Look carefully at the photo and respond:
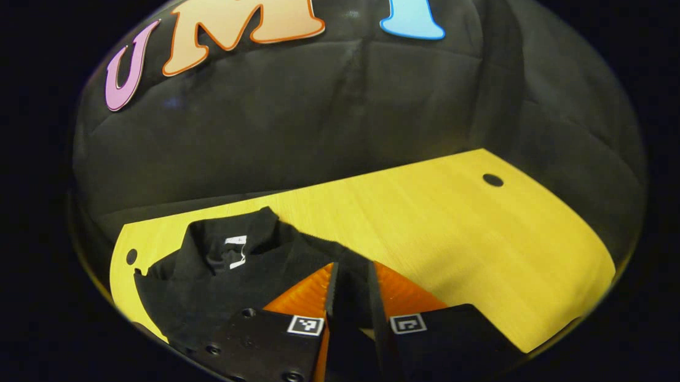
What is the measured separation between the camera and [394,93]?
31.4cm

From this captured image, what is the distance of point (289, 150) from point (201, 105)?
221 mm

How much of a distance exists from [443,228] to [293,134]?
0.327m

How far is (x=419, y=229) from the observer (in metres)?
0.273

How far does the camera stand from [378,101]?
1.076 ft

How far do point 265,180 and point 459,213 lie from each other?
38.6 cm

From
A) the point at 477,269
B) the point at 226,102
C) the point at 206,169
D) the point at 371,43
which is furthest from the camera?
the point at 206,169

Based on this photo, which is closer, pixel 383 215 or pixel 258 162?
pixel 383 215

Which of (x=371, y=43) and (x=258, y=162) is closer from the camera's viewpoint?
(x=371, y=43)

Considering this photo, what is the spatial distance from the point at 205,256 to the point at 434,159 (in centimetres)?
51.3

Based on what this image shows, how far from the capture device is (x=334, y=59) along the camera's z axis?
27.4 cm

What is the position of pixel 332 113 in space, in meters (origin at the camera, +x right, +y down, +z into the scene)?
(-0.016, -0.164, 0.340)

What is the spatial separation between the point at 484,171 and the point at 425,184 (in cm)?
17.3

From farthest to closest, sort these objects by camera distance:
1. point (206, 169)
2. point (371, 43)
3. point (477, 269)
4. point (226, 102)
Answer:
point (206, 169), point (226, 102), point (371, 43), point (477, 269)

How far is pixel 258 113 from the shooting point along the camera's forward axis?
0.313 m

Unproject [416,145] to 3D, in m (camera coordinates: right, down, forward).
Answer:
(0.166, -0.112, 0.388)

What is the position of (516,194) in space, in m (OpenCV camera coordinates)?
(0.370, 0.016, 0.285)

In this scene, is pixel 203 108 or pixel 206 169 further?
pixel 206 169

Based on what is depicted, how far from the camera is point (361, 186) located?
0.369 metres

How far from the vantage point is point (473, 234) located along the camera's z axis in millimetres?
243

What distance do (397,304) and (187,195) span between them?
1.658 feet

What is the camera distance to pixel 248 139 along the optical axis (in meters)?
0.340

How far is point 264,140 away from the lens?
34.9cm
